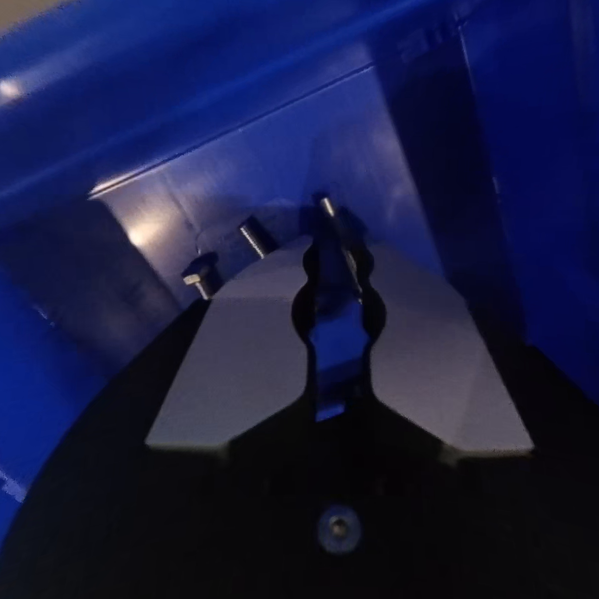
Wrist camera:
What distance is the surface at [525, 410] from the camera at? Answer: 6.8 centimetres
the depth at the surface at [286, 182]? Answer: 13.5 centimetres
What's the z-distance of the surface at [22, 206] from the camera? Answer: 9.5 centimetres
